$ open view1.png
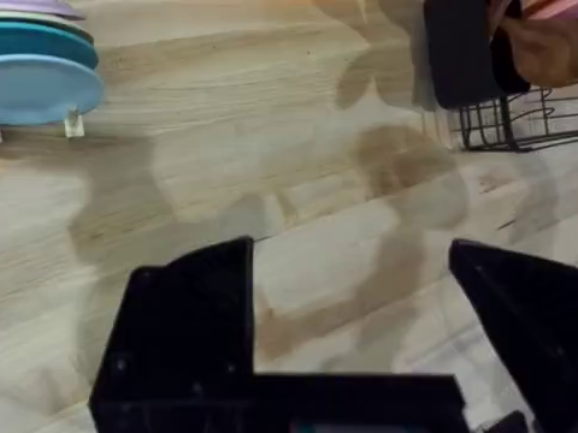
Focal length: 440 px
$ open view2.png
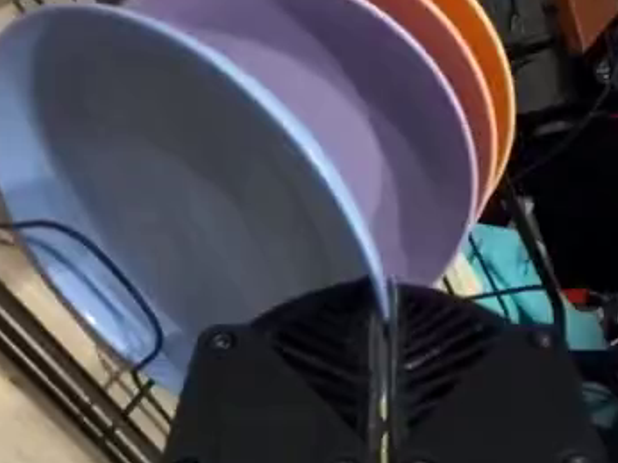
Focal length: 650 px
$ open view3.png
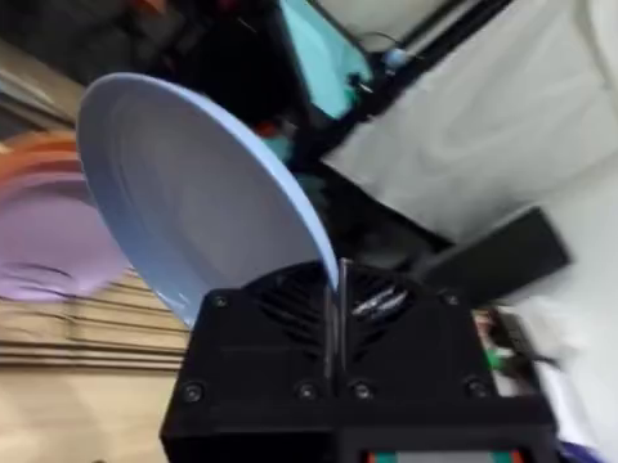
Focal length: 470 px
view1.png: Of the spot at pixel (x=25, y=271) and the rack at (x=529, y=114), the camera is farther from the rack at (x=529, y=114).
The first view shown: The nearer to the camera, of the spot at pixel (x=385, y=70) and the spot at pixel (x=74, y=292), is the spot at pixel (x=74, y=292).
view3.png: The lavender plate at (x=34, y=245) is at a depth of 50.4 cm.
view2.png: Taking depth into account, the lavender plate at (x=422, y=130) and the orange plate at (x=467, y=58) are 3.4 cm apart.
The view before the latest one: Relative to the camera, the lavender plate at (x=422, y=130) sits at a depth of 26.6 cm.
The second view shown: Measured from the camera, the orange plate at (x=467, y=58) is 25.5 cm away.
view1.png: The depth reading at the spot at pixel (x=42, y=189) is 38.9 cm.
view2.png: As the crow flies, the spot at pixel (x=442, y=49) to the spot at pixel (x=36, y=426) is 23.3 cm.
